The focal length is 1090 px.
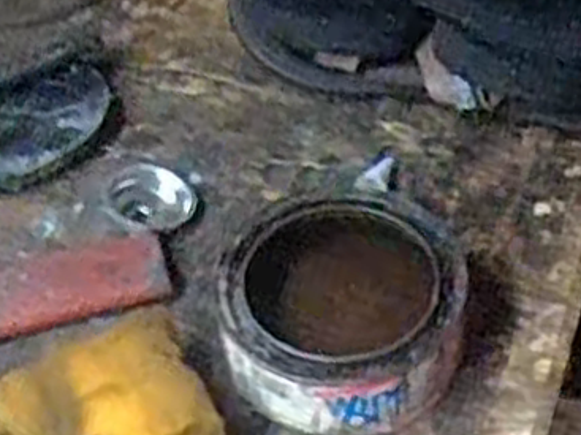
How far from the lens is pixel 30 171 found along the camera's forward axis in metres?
0.564

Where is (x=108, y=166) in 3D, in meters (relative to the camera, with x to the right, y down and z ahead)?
(-0.097, -0.027, 0.578)

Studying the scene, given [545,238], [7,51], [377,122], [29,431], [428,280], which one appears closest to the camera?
[29,431]

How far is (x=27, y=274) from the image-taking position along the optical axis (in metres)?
0.519

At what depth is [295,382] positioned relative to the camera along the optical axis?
0.438m

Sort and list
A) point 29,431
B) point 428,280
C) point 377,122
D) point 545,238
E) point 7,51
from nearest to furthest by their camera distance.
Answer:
point 29,431 < point 428,280 < point 545,238 < point 377,122 < point 7,51

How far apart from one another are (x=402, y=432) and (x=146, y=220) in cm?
17.2

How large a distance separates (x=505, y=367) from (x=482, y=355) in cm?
1.2

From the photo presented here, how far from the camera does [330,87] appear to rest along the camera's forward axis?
1.994 ft

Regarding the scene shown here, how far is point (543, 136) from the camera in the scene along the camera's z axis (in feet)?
1.877

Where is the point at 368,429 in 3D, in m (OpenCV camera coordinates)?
(0.032, 0.089, 0.457)

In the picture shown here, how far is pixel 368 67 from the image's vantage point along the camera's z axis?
579 mm

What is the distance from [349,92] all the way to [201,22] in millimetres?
119

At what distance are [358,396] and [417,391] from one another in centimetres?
2.7

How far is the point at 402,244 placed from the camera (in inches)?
19.37

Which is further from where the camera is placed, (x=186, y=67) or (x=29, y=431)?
(x=186, y=67)

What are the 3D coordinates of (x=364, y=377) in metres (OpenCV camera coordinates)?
(0.029, 0.063, 0.432)

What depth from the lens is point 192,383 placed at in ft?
1.431

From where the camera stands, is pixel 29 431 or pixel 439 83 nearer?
pixel 29 431

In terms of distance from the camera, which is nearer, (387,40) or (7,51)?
(387,40)

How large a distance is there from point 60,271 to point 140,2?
0.770ft

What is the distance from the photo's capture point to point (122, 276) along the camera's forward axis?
1.680 ft

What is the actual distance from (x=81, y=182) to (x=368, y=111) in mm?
160
